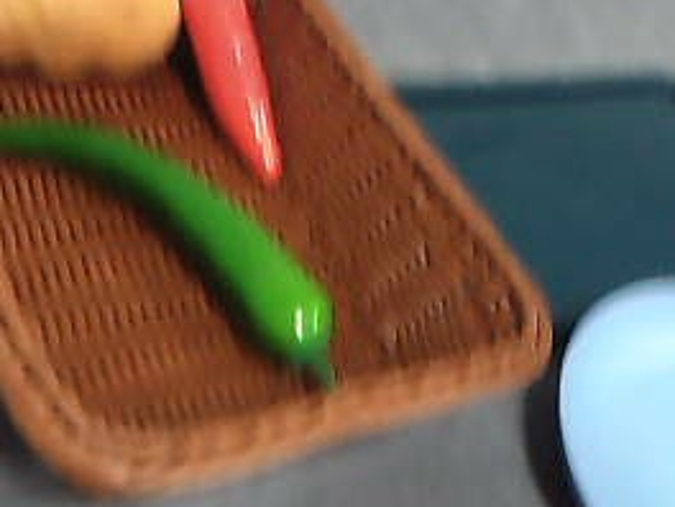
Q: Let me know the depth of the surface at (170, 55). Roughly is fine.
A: The depth is 52 cm.
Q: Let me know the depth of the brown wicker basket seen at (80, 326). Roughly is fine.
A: The depth is 41 cm.
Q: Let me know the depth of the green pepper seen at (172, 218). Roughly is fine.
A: The depth is 43 cm.
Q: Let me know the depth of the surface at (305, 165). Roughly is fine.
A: The depth is 50 cm.
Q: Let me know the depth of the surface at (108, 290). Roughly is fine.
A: The depth is 43 cm.
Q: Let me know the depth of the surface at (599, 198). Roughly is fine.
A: The depth is 58 cm.
